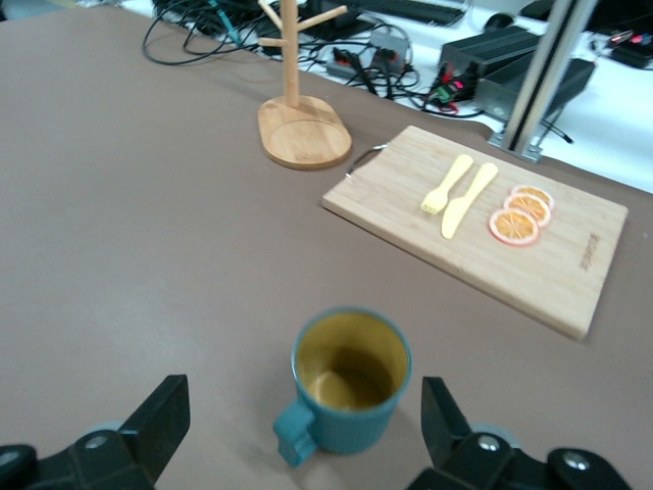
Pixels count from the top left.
I need to know: is the cup at <352, 380> nearer the camera than point <594, 166> is? Return a boolean.
Answer:
True
is point <43, 284> further away than 60 centimetres from cam
Return a boolean.
Answer:
False
How far from the camera would you say point <173, 255> is? Tell me briefly.
Answer:
45.6 centimetres or so.
From the camera's point of view, which is nearer: point <574, 467> or point <107, 80>? Tell me briefly.
Answer:
Going with point <574, 467>.
